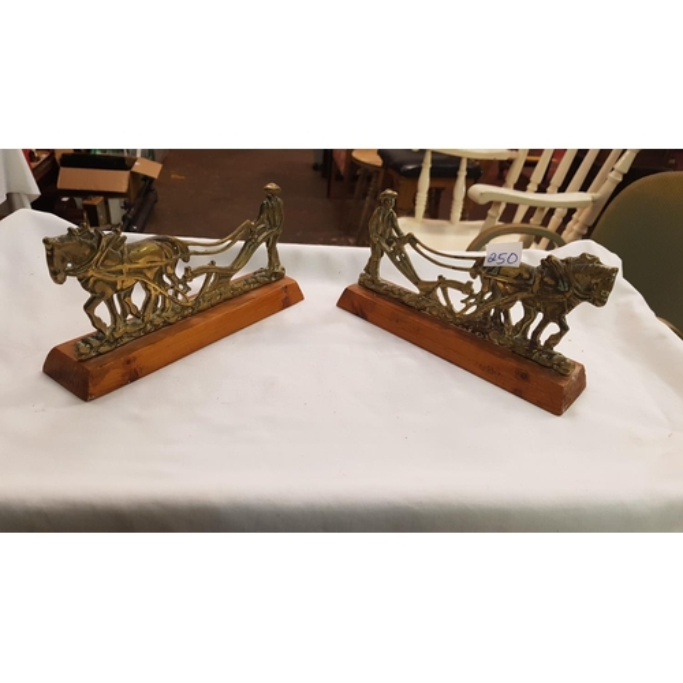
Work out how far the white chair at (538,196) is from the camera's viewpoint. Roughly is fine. 1.6 m.
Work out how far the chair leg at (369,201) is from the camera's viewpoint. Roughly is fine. 2.5 m.
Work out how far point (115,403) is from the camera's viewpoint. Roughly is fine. 1.1 m.
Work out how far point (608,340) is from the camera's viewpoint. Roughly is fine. 1.3 m.
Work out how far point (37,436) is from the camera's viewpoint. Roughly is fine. 1.0 m.
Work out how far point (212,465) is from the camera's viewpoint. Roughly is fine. 1.0 m.
